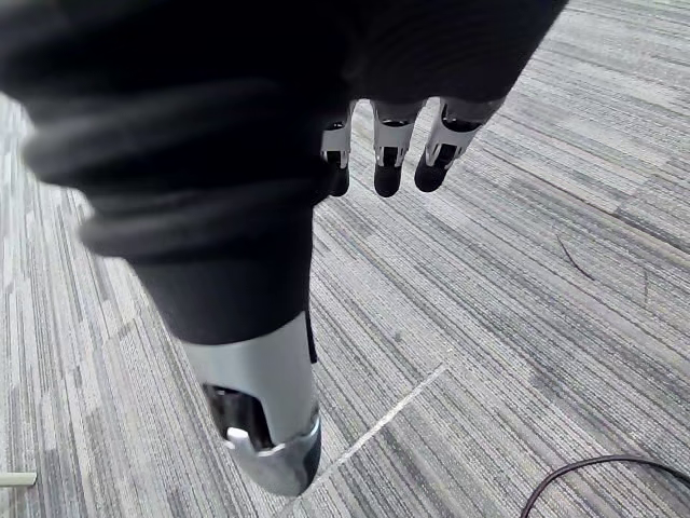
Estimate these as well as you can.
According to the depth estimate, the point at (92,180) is 4.5 centimeters from the camera.
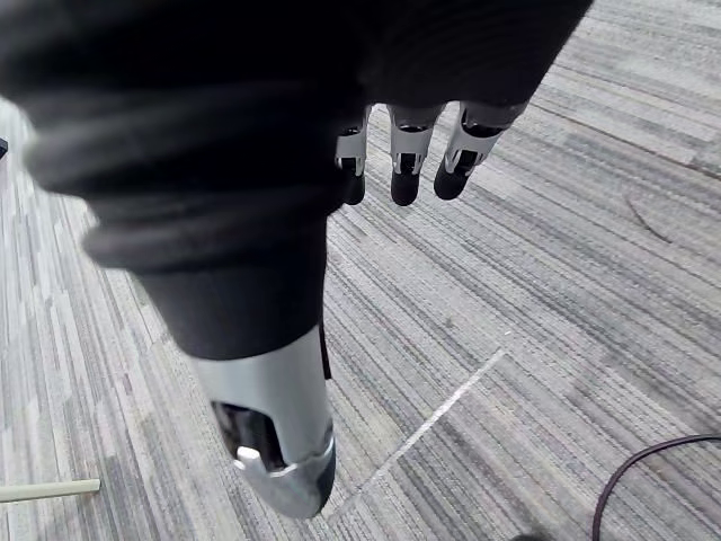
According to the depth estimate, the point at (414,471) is 40.9 centimeters from the camera.
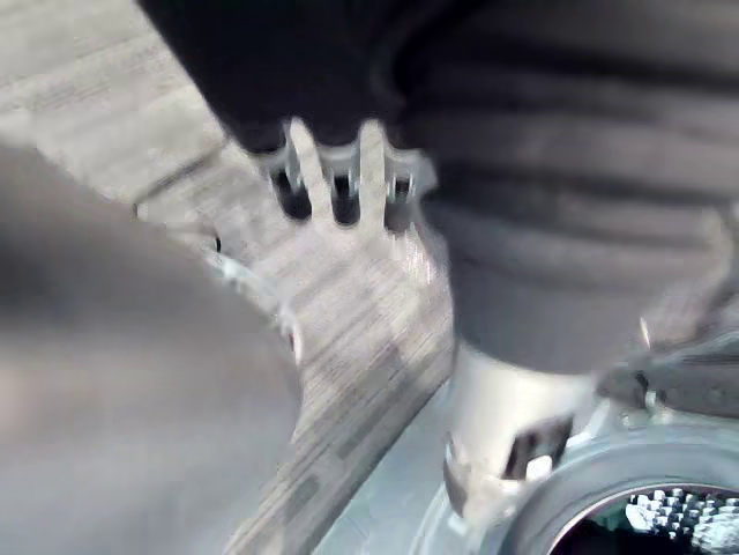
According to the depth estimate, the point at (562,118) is 7.6 centimeters from the camera.
